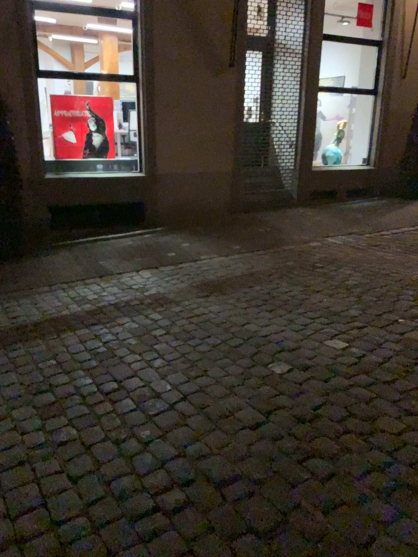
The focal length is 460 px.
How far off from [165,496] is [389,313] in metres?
2.49

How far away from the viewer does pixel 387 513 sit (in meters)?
1.72

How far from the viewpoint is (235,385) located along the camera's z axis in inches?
108

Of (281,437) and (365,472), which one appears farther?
(281,437)

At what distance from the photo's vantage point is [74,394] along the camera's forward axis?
2.76m

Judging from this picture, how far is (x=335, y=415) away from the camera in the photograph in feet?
7.73

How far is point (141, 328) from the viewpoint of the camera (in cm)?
371

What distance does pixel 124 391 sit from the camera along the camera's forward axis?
2.74 metres

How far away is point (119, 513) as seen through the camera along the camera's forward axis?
1.82 metres

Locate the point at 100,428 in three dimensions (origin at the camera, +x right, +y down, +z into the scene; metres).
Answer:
(-0.56, 0.81, 2.39)

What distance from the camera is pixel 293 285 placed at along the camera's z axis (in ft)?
15.0

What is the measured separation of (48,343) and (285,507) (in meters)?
2.36

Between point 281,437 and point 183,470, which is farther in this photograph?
point 281,437

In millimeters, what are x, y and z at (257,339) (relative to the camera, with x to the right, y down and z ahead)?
(356, 489, 3379)

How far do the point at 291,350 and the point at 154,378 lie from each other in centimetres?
96

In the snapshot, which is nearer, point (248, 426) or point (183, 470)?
point (183, 470)

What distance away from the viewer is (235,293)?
4.41 metres

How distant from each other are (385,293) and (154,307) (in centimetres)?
208

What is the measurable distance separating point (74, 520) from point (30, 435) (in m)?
0.71

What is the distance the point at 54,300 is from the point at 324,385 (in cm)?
294

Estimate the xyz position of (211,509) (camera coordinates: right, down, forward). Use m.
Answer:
(0.01, 0.92, 1.80)
